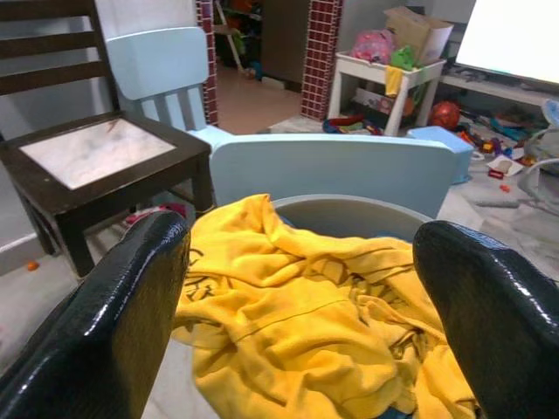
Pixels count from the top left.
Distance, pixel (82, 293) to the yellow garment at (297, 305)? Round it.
27 cm.
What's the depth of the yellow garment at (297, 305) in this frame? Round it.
32 cm.
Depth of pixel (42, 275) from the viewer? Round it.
110 cm.
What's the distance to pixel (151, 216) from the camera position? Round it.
9 cm.
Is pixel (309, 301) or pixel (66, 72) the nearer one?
Pixel (309, 301).
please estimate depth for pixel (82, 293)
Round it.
6 cm.
